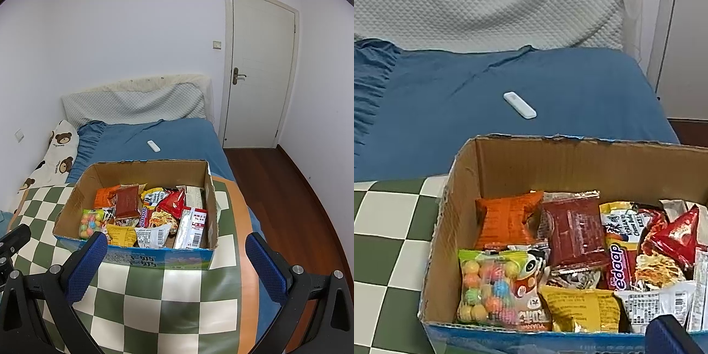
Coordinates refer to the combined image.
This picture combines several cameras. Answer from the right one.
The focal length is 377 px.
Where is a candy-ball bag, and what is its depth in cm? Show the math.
Location: (490, 291)
Endpoints: (461, 289), (538, 289)
Apparent span = 538 - 461 = 77 px
Real span ~ 7.6 cm
Depth = focal length * real span / apparent span = 377 * 7.6 / 77 = 37.2 cm
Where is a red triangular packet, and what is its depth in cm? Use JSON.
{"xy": [677, 235], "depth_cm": 36.9}
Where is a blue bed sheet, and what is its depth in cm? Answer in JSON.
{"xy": [487, 97], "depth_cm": 127.6}
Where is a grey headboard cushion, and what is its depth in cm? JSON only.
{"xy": [457, 6], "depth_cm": 139.8}
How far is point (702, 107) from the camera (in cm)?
186.1
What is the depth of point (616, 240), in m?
0.400
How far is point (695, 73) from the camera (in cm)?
169.1
